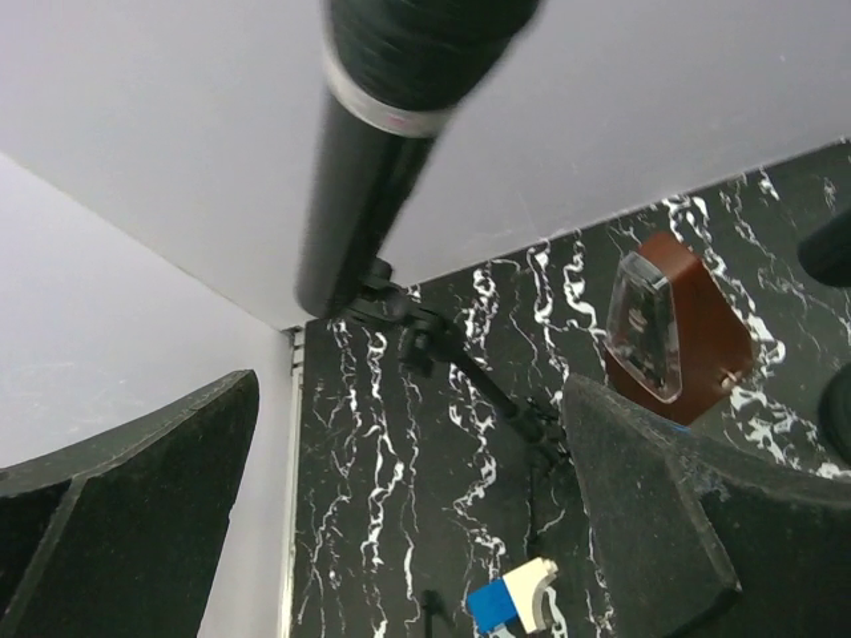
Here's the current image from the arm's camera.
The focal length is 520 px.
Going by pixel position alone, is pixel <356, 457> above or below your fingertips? below
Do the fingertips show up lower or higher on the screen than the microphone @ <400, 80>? lower
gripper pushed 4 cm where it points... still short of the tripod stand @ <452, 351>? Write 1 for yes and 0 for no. 1
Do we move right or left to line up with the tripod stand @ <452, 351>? right
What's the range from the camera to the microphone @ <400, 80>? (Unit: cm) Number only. 10.9
